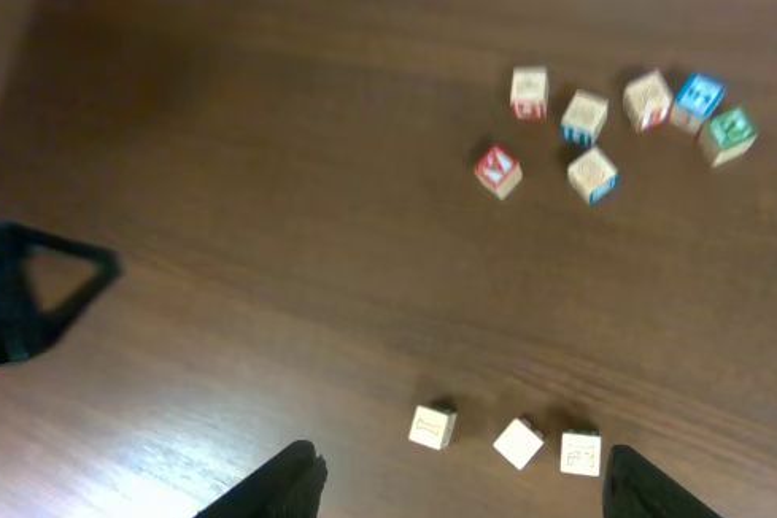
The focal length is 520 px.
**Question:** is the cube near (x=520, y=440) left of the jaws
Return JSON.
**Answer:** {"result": false}

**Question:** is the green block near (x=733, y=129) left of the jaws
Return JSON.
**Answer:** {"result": false}

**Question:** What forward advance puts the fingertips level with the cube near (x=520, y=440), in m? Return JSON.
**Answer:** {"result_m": 0.257}

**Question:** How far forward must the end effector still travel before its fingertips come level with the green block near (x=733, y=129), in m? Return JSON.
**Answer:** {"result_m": 0.361}

